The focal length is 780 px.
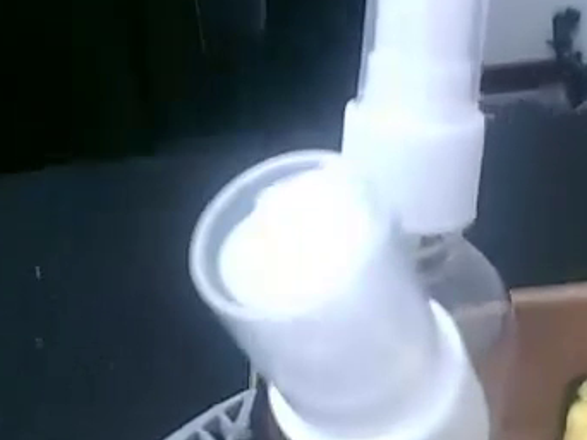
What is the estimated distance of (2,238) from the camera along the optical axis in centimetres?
33.4

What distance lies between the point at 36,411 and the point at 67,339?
32mm

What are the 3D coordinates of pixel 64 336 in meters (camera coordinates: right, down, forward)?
(-0.082, 0.042, 0.285)

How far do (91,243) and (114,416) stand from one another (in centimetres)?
9.5

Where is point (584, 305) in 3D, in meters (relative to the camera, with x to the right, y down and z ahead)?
(0.072, 0.021, 0.188)

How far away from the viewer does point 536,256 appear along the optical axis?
0.292 m

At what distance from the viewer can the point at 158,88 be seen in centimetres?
54.0

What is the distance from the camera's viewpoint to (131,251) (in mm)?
321

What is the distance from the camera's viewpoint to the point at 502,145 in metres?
0.351

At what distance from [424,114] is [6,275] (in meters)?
0.239

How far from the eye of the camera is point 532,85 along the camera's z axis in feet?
6.017

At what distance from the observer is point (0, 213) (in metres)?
0.348

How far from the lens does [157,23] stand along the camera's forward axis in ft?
1.693

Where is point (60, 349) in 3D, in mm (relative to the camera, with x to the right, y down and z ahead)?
(-82, 46, 280)

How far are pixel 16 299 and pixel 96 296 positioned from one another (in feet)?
0.098

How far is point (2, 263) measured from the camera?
12.62 inches
